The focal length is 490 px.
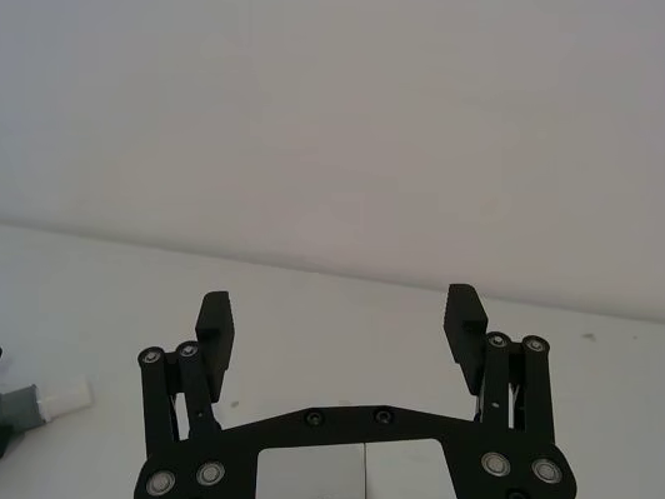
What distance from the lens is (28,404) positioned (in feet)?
0.946

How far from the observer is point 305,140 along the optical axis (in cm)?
40.8

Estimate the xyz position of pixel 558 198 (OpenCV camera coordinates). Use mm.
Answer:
(179, -41, 394)

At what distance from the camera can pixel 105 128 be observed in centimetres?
43.4

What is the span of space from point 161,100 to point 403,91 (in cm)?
20.1

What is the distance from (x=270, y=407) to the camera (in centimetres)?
33.2

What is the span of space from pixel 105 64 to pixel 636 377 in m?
0.489

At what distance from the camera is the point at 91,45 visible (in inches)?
15.60

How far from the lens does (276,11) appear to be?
0.357 metres

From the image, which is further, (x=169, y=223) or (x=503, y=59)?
(x=169, y=223)

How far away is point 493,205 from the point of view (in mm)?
407

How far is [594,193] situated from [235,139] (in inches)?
11.55

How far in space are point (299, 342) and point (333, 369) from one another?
0.123 feet

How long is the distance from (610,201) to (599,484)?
209mm

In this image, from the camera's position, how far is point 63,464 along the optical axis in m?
0.286

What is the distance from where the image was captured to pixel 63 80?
417 mm

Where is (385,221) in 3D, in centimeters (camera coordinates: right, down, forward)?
(4.7, -2.4, 43.5)

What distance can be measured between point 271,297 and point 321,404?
0.122 meters

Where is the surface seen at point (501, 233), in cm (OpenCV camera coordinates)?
(14.3, -1.4, 41.8)
